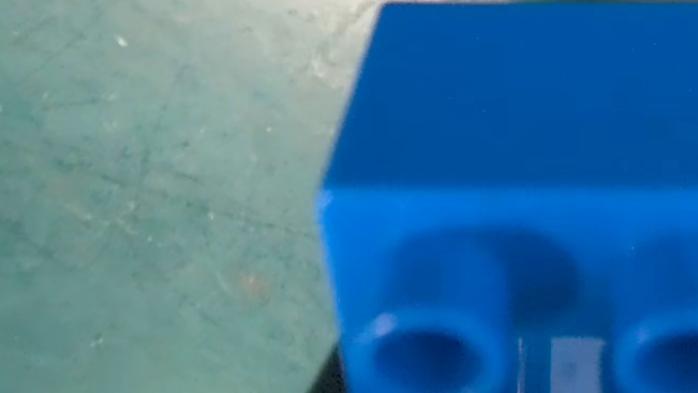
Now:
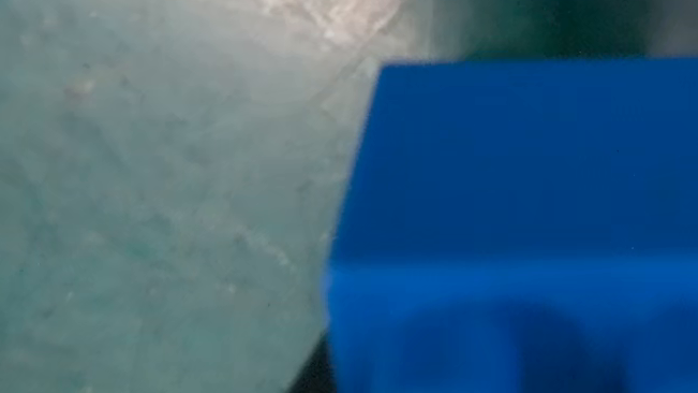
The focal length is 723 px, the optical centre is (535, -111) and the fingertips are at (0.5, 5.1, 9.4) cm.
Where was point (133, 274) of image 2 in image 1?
[253, 114]
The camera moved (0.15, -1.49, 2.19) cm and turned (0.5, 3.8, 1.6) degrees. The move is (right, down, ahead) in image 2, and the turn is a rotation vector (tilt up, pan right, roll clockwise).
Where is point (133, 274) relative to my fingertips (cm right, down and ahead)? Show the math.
Same point in image 1: (253, 114)
Lens distortion: small
With the camera's turn undone = (253, 114) rotated by (-0.5, -3.8, -1.6) degrees = (202, 136)
Disparity in y = 136 - 274 = -138 px
Pixels from centre = 136 - (-111) = 247 px
Depth = (focal length × move down - pixels from centre × move ahead) / disparity = (723 × (-1.49) - 247 × 2.19) / (-138) = (-1077.27 - 540.93) / (-138) = -1618.2 / (-138) = 11.7 cm
Right of the camera ≈ -6.5 cm
Down from the camera ≈ 5.8 cm
From the fingertips = (right, down, depth) - fingertips = (-6.5, 5.8, 11.7) - (0.5, 5.1, 9.4) = (-7.0, 0.7, 2.3) cm
Between the fingers? no
